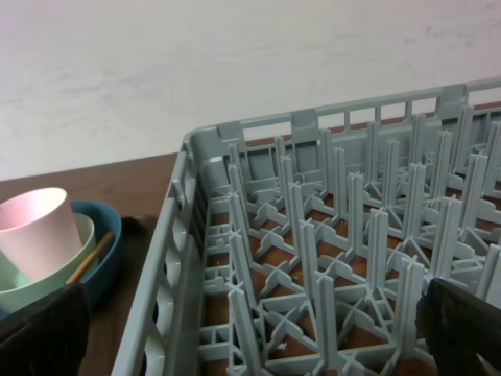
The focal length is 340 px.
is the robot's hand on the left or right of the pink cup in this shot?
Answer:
right
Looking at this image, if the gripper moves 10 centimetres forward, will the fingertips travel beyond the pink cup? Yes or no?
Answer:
no
